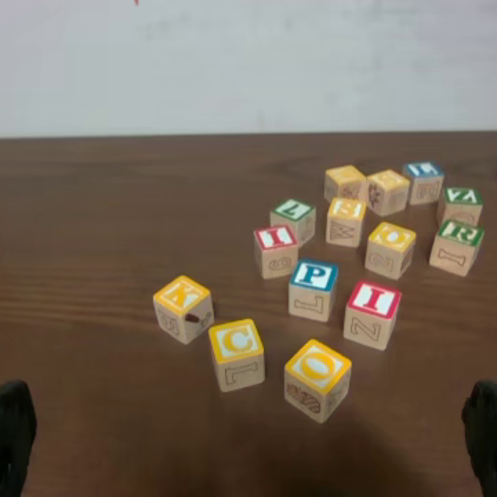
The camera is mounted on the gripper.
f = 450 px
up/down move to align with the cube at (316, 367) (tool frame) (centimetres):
down 10.3
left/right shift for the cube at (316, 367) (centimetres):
right 4.2
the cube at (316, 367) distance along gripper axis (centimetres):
13.2
